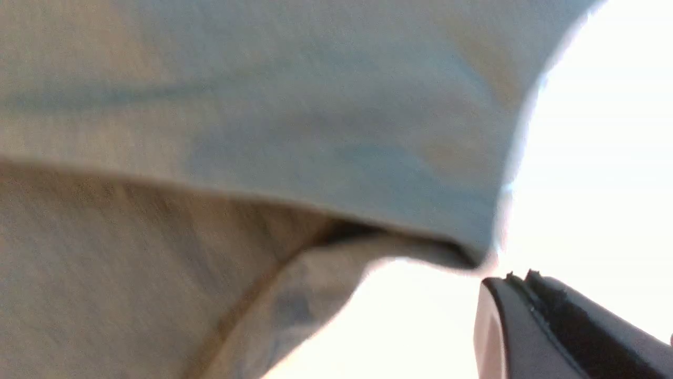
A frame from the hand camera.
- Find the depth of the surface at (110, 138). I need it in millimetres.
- 131 mm
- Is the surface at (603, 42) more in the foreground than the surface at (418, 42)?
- nope
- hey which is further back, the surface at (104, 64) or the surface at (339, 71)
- the surface at (339, 71)
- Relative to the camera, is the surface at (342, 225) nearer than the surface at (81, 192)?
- nope
